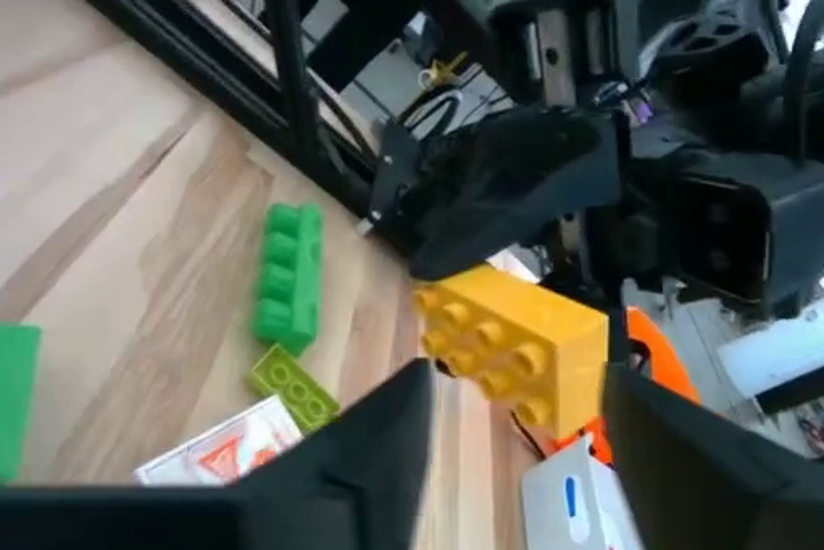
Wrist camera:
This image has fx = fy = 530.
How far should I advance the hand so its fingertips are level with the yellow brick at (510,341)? Approximately 0.03 metres
